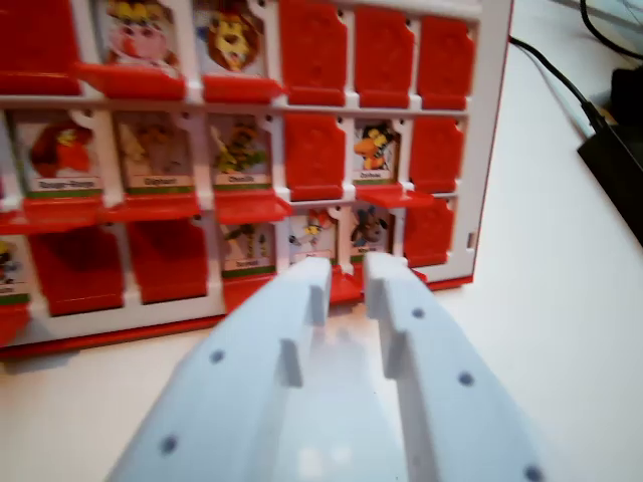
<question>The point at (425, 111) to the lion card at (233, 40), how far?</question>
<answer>87 mm</answer>
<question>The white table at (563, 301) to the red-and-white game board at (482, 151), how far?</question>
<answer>121 mm</answer>
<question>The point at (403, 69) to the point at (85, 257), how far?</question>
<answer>147 mm</answer>
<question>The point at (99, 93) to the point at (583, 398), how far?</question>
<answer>269 mm</answer>
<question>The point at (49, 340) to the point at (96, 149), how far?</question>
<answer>77 mm</answer>
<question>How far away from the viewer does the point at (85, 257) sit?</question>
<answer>129 mm</answer>
